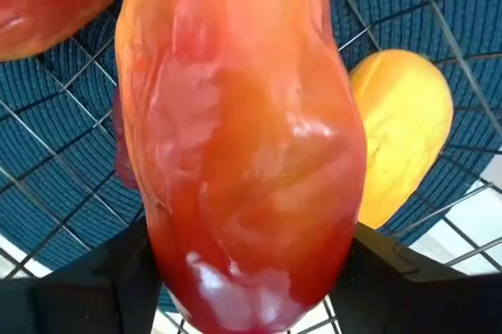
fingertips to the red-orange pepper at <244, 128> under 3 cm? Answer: No
